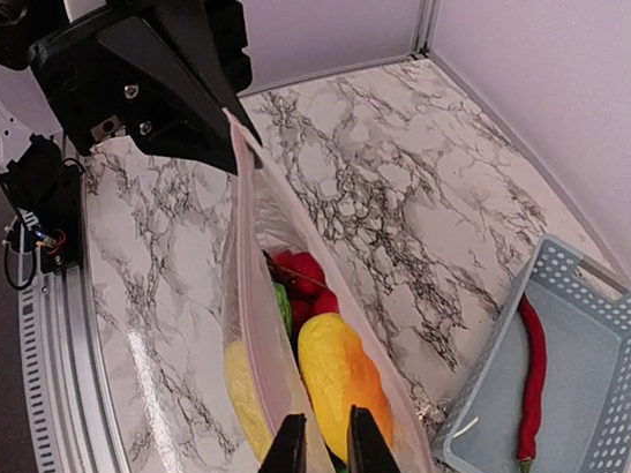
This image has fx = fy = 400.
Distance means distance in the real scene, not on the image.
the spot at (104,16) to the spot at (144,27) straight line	2.4 cm
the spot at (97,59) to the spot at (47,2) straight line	12.3 cm
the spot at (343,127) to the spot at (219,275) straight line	31.6 cm
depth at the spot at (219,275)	48.8 cm
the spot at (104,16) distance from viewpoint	13.0 cm
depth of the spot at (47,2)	18.2 cm
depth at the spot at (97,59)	13.3 cm
